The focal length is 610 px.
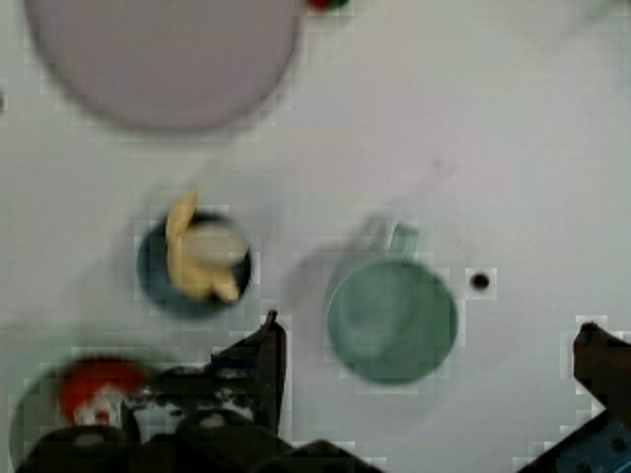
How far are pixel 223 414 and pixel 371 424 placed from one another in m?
0.501

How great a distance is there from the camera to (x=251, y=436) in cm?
9.9

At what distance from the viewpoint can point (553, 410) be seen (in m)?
0.570

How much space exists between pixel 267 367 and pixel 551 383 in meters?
0.510

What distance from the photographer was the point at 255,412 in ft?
0.367

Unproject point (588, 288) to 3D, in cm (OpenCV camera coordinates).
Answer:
(25.3, 4.8, 57.1)

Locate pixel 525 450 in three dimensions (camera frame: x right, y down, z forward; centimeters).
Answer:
(19.4, 19.8, 56.9)

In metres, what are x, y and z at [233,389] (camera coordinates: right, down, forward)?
(-0.016, 0.029, 0.117)

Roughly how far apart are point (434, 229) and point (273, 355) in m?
0.463

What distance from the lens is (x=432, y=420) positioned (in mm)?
575

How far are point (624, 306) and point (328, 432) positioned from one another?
0.299m

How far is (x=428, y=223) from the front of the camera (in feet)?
1.901

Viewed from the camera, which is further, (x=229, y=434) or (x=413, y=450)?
(x=413, y=450)

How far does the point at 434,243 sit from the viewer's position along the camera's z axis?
580mm

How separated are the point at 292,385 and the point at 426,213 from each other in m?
0.207

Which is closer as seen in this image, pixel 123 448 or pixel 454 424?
pixel 123 448

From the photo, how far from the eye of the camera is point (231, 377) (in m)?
0.122

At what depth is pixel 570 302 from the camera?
57.1cm

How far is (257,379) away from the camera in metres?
0.121

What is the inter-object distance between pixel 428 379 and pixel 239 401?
1.608 ft
